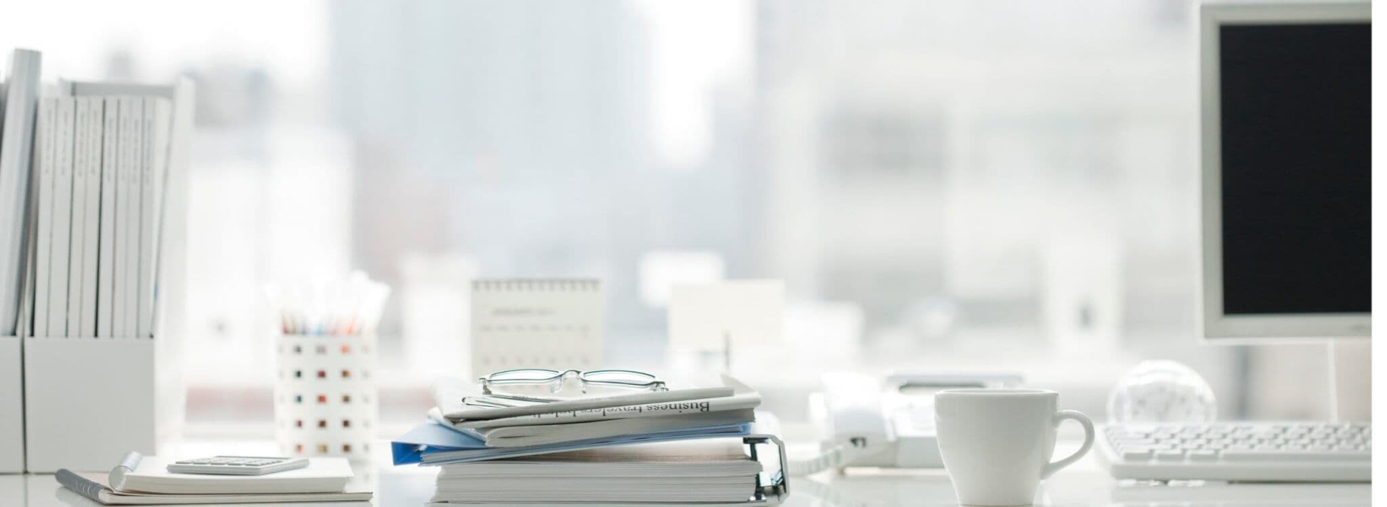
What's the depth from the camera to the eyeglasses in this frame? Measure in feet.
4.5ft
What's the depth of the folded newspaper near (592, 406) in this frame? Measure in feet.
4.3ft
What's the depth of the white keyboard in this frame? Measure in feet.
5.1ft
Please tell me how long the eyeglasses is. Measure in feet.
0.5ft
